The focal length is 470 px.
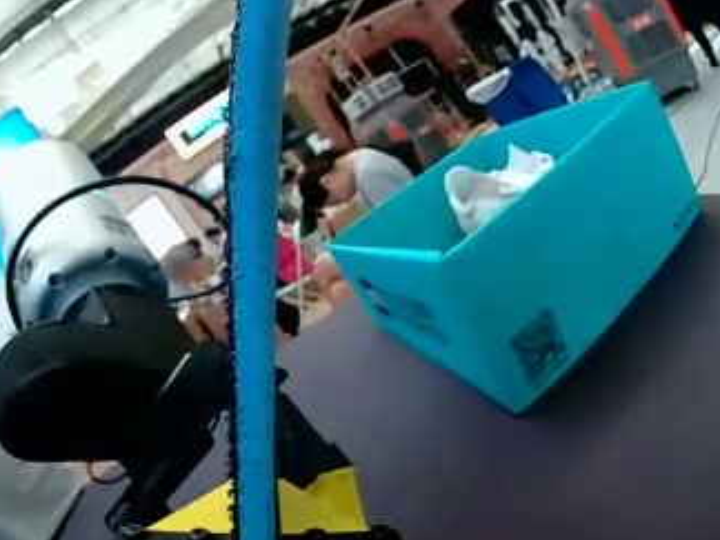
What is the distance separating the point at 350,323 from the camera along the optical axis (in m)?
0.763

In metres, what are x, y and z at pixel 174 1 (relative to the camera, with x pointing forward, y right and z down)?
(5.368, -2.335, -3.822)

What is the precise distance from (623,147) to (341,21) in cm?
724.4

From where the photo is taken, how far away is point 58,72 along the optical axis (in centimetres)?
482.8

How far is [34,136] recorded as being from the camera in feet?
4.079

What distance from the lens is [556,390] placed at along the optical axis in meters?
0.334

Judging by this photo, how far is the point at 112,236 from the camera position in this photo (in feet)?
0.793

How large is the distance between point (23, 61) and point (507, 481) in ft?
21.200

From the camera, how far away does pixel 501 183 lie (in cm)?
51.2

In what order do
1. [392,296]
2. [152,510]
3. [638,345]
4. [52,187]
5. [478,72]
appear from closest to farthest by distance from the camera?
[152,510], [52,187], [638,345], [392,296], [478,72]

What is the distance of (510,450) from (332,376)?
33.9 cm

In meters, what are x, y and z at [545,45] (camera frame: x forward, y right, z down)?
(4.618, 2.219, -2.533)

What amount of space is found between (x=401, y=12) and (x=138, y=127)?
4.290 meters

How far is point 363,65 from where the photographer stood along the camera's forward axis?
6.464 metres

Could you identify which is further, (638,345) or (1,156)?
(1,156)

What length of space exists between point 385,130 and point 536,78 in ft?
7.290

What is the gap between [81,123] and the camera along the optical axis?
5.497 m

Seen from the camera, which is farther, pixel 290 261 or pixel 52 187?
pixel 290 261

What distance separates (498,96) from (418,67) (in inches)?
133.36

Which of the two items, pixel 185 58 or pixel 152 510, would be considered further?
pixel 185 58

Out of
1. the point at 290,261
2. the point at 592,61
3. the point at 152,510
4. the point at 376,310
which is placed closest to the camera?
the point at 152,510

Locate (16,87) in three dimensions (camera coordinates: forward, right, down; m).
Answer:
(4.521, -4.240, -2.529)

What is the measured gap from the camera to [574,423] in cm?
29.2
